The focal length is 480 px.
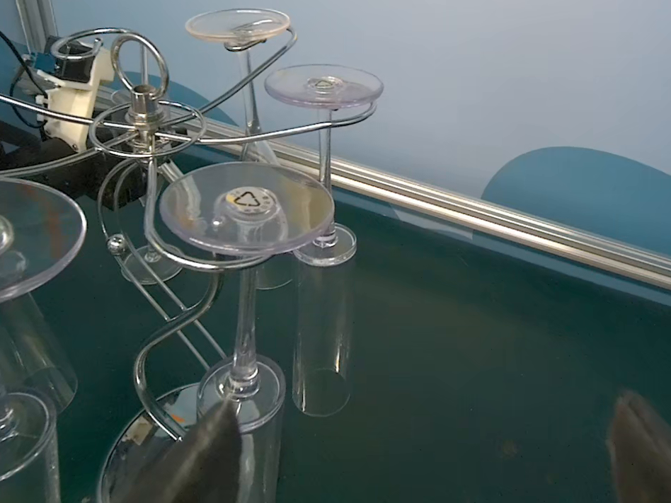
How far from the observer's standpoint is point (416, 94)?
25.02 inches

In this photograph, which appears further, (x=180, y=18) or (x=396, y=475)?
(x=180, y=18)

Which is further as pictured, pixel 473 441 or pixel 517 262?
pixel 517 262

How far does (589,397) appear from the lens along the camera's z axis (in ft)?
1.760

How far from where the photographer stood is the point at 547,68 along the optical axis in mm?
539

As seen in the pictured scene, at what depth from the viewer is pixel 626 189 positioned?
1.918 feet

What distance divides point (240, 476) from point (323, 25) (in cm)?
63.7

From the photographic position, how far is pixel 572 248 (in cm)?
61.9

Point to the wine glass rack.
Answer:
(141, 112)

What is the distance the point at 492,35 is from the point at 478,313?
335 millimetres

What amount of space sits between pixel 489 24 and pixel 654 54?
198 millimetres

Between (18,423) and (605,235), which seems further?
(605,235)

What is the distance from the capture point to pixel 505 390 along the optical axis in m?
0.543

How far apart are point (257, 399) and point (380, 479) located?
0.250 meters

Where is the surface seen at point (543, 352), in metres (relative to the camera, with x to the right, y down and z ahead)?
(0.255, 0.113, 0.578)

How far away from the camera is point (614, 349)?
22.83 inches

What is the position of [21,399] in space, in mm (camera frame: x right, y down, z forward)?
(-139, 58, 262)

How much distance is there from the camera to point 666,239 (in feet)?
1.967
